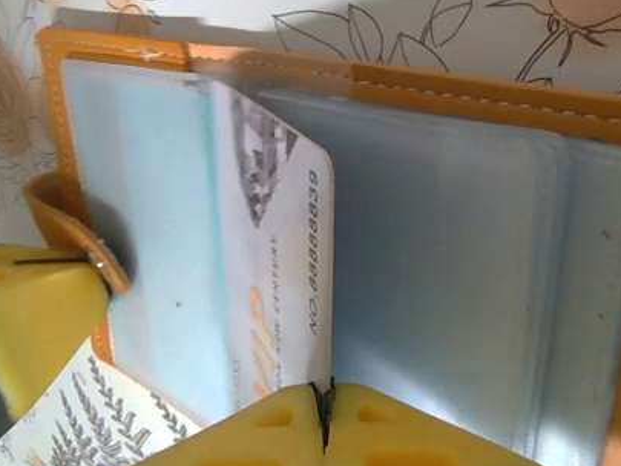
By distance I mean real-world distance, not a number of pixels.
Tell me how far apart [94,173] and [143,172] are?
0.02m

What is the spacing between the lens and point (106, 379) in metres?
0.21

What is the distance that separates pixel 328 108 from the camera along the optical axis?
0.342 feet

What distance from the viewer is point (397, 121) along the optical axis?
0.10 meters

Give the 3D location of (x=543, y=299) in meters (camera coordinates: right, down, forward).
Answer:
(0.034, 0.010, 0.088)

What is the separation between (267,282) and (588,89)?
63 millimetres

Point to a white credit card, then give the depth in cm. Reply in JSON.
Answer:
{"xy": [266, 235], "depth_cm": 11.0}

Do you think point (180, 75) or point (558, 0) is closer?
point (558, 0)

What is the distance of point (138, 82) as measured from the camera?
133mm

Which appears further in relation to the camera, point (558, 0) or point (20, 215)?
point (20, 215)

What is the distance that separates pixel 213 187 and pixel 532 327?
68 mm

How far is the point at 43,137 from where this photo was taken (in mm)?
181

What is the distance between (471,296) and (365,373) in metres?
0.03

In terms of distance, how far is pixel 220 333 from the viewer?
14.1 centimetres

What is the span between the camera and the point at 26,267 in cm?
16.0

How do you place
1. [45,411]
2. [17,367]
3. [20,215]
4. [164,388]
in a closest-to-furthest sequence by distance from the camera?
[17,367], [164,388], [20,215], [45,411]

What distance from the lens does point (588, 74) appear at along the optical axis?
0.08 m

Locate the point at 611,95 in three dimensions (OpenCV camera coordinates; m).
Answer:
(0.041, -0.019, 0.080)
